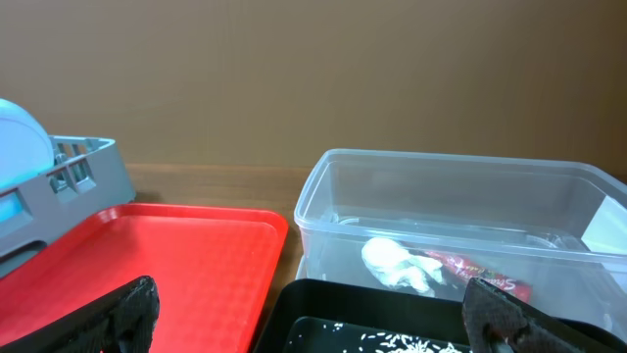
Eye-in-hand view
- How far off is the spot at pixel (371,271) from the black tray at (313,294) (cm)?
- 5.9 centimetres
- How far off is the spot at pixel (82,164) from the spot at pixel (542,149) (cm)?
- 75.2 centimetres
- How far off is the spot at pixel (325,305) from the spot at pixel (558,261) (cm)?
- 19.3 centimetres
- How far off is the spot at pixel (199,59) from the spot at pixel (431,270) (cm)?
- 51.9 centimetres
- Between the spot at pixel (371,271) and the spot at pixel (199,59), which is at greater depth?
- The spot at pixel (199,59)
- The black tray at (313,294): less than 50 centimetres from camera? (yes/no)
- Yes
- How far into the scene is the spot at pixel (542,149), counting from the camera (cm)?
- 56.6 centimetres
